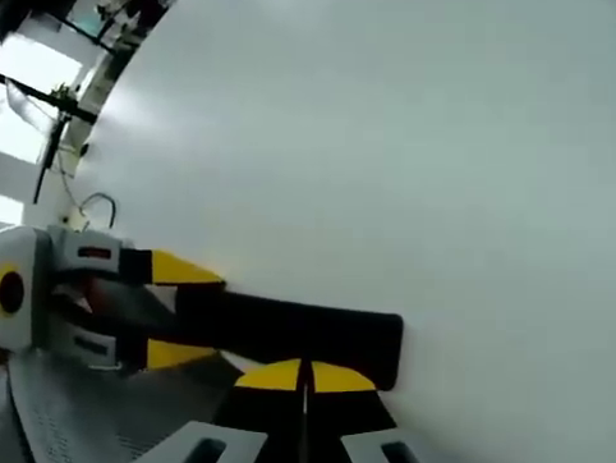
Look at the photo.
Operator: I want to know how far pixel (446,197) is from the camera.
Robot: about 12.2 cm
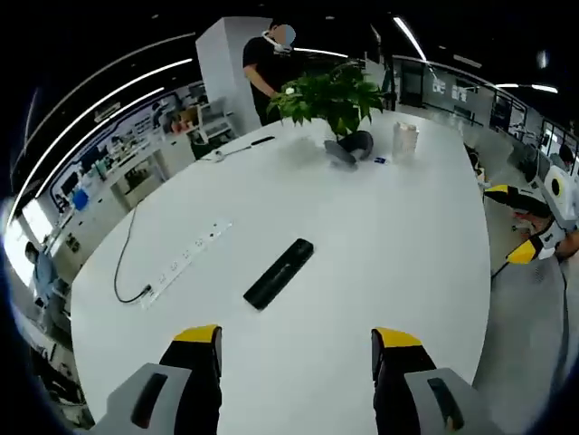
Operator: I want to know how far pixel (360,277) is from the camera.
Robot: about 29.9 cm
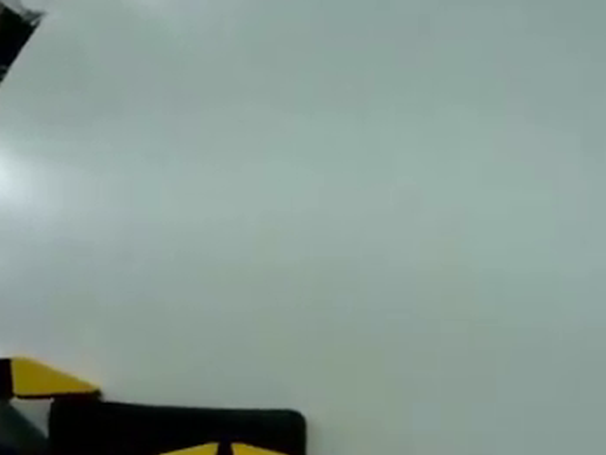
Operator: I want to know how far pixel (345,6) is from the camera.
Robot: about 20.1 cm
